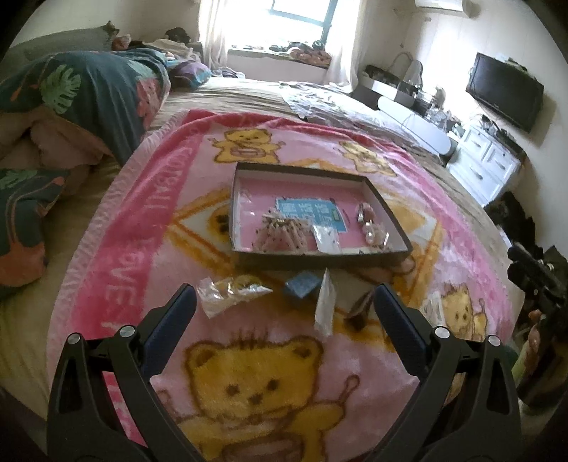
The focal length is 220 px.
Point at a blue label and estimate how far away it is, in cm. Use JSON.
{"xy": [310, 213], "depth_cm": 39.7}
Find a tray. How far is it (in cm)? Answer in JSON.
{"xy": [319, 261], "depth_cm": 29.5}
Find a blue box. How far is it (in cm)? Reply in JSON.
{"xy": [302, 284], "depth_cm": 26.2}
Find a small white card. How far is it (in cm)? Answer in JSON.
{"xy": [327, 240], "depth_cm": 34.2}
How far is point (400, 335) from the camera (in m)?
0.08
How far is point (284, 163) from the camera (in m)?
0.52
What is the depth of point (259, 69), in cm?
221.9
